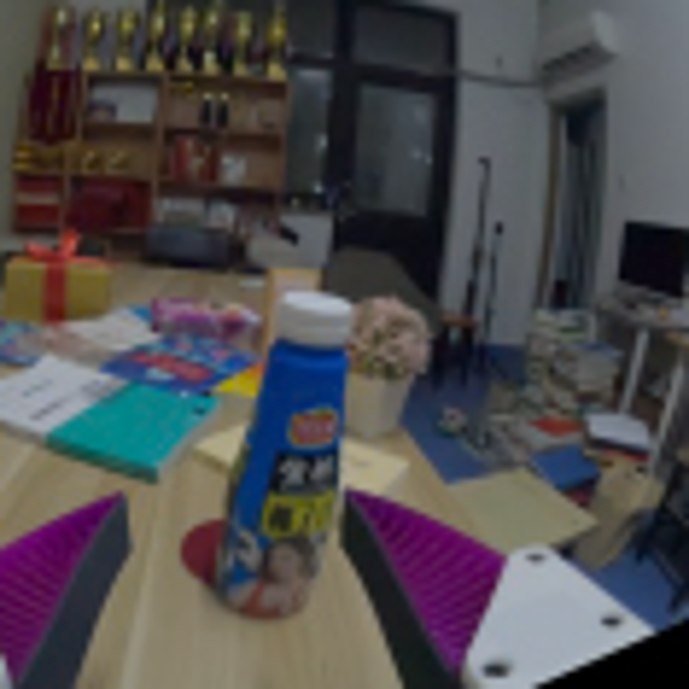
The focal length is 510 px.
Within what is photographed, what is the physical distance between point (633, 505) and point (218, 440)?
5.176ft

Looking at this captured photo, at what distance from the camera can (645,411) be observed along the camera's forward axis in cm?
235.3

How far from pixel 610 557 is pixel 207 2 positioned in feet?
13.12

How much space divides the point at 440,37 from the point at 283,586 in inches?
157.46

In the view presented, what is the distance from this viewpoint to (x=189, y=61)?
2.92 metres

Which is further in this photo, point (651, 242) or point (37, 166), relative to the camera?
point (37, 166)

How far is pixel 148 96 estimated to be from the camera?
2.96 meters

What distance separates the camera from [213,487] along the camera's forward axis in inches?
17.97

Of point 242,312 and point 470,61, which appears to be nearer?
point 242,312

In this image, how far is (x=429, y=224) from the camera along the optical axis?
3.71 meters

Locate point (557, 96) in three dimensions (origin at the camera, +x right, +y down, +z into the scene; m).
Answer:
(1.736, -1.815, 3.336)

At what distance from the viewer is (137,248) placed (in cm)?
317.1

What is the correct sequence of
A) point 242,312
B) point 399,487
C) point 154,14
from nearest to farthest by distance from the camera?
point 399,487 < point 242,312 < point 154,14

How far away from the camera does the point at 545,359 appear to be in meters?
2.22

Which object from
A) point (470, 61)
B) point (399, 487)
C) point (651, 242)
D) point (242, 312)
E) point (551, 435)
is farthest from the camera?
point (470, 61)

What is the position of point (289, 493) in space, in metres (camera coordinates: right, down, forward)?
(-0.029, 0.084, 0.277)

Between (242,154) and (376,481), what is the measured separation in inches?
122.76

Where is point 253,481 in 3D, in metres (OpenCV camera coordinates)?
(-0.049, 0.078, 0.279)

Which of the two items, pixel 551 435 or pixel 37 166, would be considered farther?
pixel 37 166

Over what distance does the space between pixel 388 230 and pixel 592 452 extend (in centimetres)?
231.2

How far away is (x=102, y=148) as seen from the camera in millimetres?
2972

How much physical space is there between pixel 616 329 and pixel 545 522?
226.2 cm

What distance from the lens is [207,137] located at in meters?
3.10
